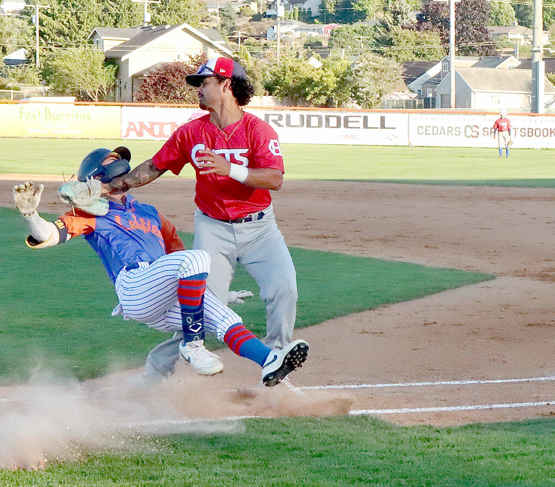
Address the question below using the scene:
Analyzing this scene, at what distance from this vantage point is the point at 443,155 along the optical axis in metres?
32.0

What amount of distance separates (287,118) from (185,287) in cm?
3528

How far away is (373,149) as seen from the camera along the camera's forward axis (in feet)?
119

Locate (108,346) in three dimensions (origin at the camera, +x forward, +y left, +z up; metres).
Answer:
(6.40, 1.33, -0.81)

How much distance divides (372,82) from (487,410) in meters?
62.0

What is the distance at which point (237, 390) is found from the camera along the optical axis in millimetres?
5328

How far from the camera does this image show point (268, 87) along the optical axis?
64938 millimetres

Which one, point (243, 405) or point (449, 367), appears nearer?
point (243, 405)

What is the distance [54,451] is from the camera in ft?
13.2

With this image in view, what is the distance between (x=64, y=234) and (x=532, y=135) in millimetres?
35793

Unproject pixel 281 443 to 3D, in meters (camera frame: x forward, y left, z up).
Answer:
(4.14, -0.02, -1.02)

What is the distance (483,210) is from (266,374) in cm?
1203

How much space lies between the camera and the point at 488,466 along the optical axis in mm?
3805

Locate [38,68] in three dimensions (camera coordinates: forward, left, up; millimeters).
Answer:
(76875, 22624, 16594)

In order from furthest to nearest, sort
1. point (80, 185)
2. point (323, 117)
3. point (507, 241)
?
point (323, 117) → point (507, 241) → point (80, 185)

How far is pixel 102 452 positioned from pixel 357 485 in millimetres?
1310

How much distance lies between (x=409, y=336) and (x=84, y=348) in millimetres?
2652

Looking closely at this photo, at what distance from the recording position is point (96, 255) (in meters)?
10.6

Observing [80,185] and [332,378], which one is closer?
[80,185]

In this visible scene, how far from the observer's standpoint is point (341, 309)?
779cm

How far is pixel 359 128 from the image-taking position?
39.0m

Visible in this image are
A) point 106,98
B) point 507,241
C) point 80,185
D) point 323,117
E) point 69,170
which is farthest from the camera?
point 106,98

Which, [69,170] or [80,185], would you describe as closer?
[80,185]
